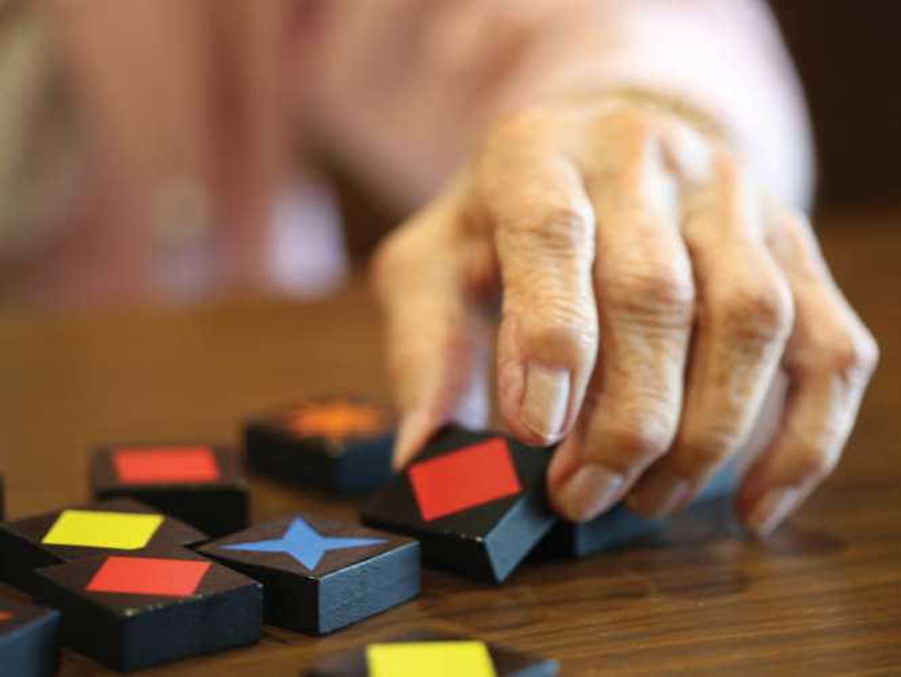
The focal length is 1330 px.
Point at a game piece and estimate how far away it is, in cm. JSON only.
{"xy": [151, 605], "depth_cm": 17.3}
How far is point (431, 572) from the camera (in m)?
0.207
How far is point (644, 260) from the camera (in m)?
0.219
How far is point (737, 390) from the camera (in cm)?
21.8
